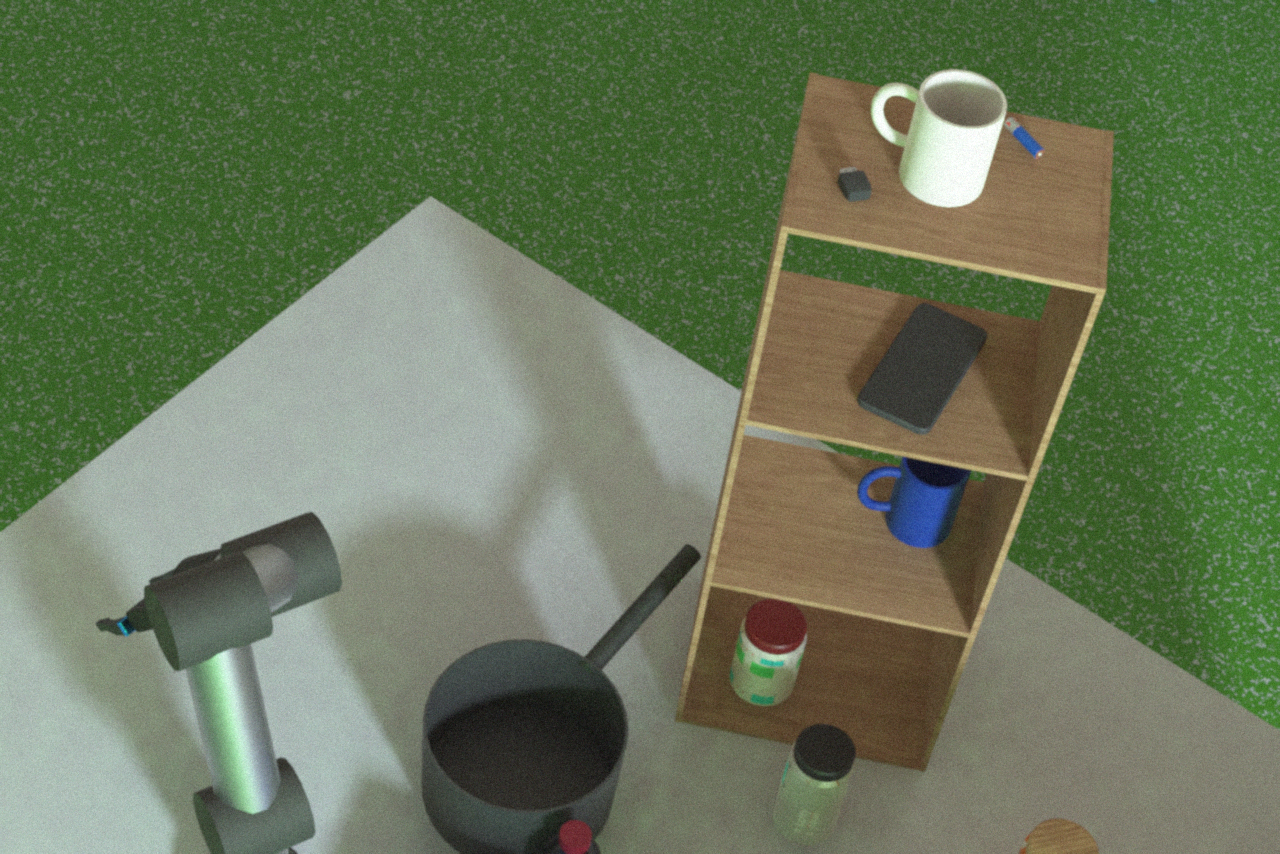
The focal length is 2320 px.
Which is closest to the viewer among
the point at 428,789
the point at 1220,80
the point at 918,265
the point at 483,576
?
the point at 428,789

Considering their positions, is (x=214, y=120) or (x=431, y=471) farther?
(x=214, y=120)

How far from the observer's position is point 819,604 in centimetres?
221.7

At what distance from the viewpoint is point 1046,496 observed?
3.54 meters

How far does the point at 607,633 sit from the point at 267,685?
360 mm

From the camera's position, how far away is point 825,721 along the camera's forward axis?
2.42 metres

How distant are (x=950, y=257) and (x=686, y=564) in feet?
2.00

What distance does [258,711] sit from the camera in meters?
2.02

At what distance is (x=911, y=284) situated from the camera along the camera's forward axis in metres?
3.81

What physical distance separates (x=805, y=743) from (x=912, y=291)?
166.8cm

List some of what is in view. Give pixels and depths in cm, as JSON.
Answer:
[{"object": "phone", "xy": [922, 368], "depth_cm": 209.1}, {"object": "battery", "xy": [1024, 137], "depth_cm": 194.5}]

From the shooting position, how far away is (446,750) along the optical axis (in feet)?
7.70

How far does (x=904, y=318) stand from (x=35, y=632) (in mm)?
956

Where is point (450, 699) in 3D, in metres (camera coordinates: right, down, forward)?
(-0.190, 0.273, 2.322)

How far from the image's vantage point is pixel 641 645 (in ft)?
8.08

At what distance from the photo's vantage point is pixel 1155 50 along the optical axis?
427.4cm

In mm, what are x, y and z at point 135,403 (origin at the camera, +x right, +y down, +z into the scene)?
(-756, -35, 3467)

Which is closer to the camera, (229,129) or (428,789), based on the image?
(428,789)
